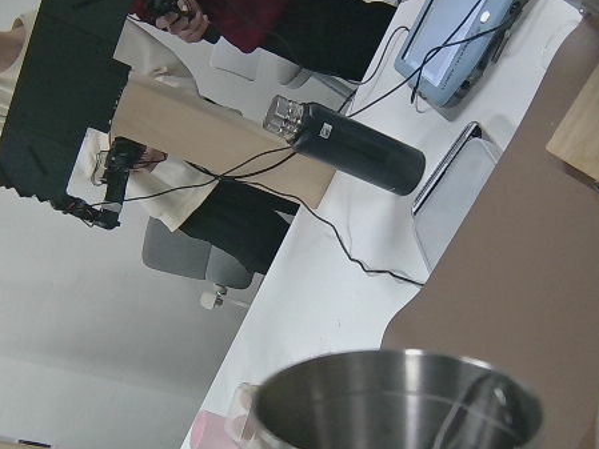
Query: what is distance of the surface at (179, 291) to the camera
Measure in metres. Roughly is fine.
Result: ~2.63 metres
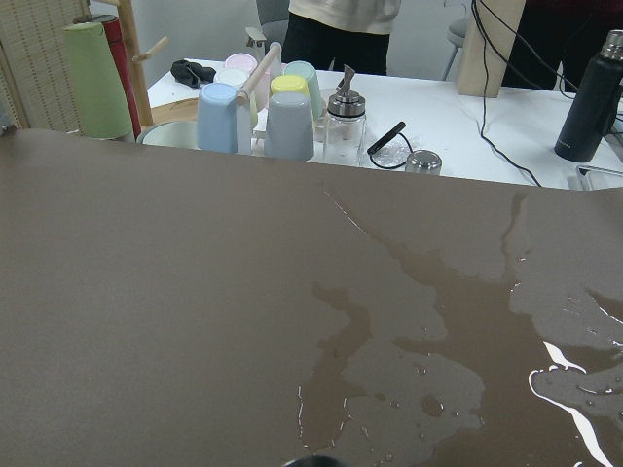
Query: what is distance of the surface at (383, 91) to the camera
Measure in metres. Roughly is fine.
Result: ~1.10 metres
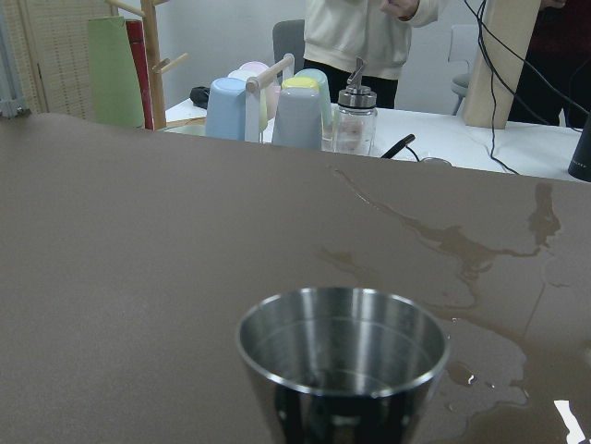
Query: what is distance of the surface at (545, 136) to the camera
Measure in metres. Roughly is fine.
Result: ~1.03 metres
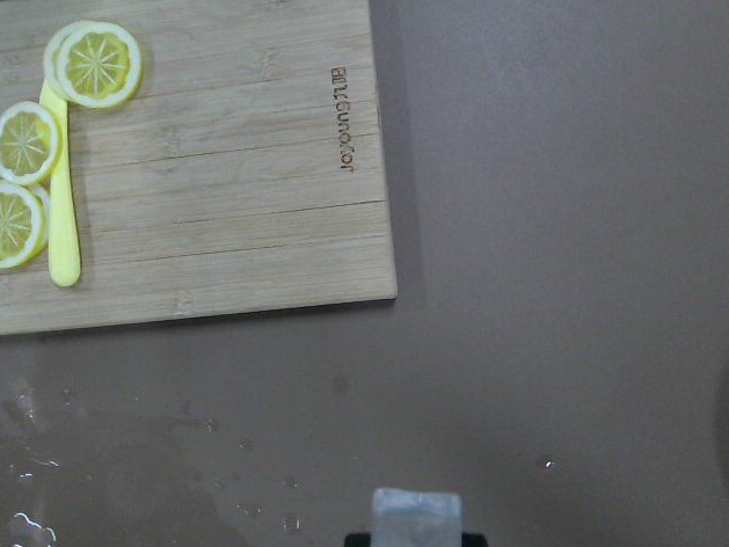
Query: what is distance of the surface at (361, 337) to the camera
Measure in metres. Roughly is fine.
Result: ~0.36 metres
